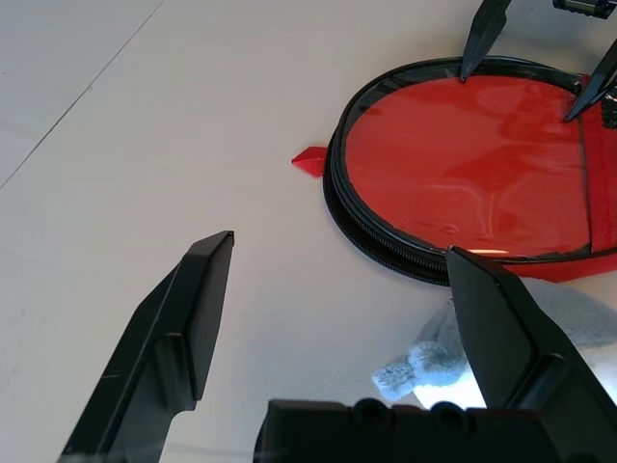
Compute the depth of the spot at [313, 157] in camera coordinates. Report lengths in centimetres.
28.1 cm
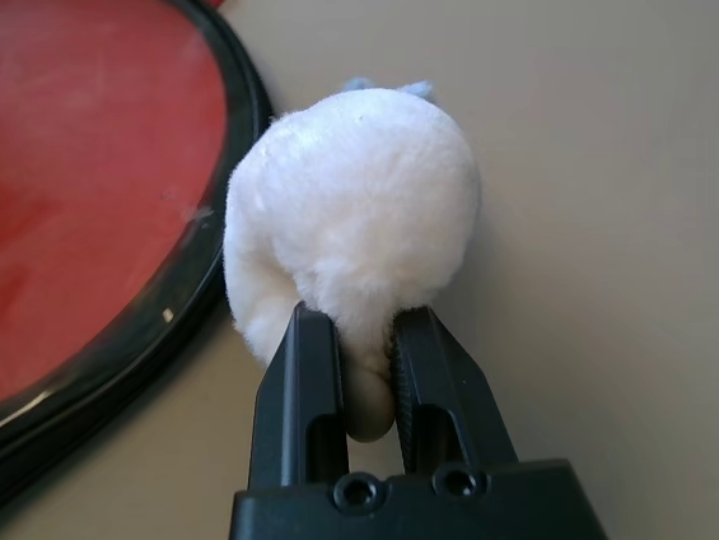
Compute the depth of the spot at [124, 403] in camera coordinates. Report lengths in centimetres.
16.2 cm
